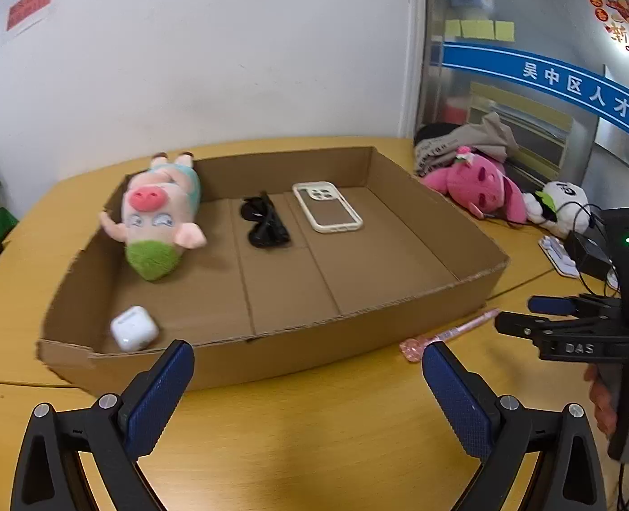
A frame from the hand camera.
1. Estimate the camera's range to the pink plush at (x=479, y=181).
44.3 centimeters
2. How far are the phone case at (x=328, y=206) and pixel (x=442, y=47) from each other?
92.2 centimeters
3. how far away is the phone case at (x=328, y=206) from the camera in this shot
44.7 centimeters
